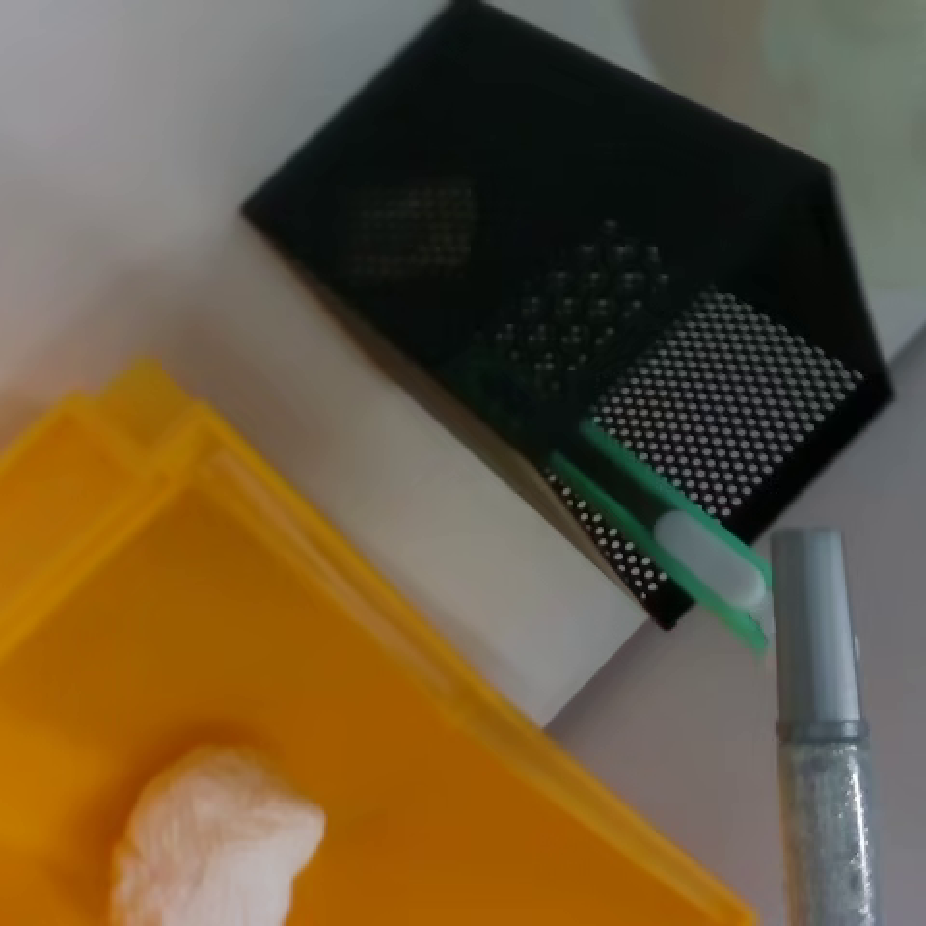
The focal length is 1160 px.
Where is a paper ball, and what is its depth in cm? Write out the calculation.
Location: (217, 842)
Opposite edges: (122, 837), (323, 837)
Span in pixels = 323 − 122 = 201 px
Physical span ≈ 5.1 cm
Distance = focal length × physical span / span in pixels = 1160 × 5.1 / 201 = 29.4 cm
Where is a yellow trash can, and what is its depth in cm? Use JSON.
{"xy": [205, 635], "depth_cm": 30.9}
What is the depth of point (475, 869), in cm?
37.4
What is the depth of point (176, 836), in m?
0.30
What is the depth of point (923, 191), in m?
0.37
